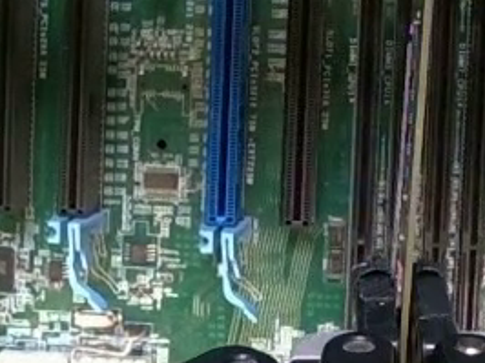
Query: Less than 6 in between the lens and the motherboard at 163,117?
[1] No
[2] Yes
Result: [1] No
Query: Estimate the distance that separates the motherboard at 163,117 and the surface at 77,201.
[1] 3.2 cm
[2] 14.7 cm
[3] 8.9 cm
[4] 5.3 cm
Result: [1] 3.2 cm
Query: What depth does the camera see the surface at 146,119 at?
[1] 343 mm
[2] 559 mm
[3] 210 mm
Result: [3] 210 mm
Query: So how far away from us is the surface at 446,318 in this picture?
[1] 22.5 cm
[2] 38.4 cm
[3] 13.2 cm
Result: [3] 13.2 cm
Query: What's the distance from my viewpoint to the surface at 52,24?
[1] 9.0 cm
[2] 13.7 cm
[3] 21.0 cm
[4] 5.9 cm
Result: [3] 21.0 cm
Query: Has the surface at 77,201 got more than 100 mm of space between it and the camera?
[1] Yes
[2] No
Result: [1] Yes
